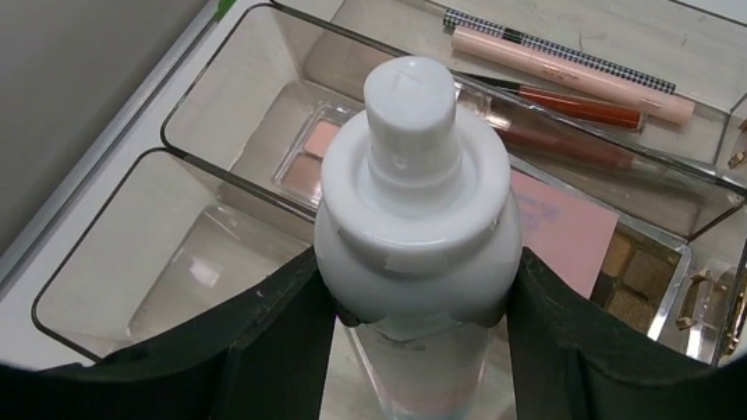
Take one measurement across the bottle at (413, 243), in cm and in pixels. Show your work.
Physical span ≈ 4.3 cm
Endpoints: (316, 231), (519, 256)
Apparent span = √((519 − 316)² + (256 − 231)²) = 205 px
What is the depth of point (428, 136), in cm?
8.7
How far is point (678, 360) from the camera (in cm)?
7.2
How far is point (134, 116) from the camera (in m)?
0.335
